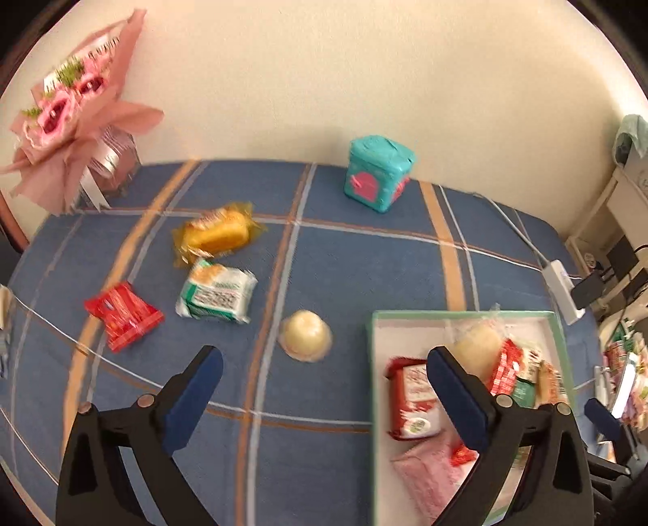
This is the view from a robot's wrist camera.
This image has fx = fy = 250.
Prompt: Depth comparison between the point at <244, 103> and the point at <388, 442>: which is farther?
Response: The point at <244, 103>.

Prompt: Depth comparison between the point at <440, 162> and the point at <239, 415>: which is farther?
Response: The point at <440, 162>.

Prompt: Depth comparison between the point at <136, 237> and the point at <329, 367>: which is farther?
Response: The point at <136, 237>.

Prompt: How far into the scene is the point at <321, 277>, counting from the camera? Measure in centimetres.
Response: 27.0 centimeters.

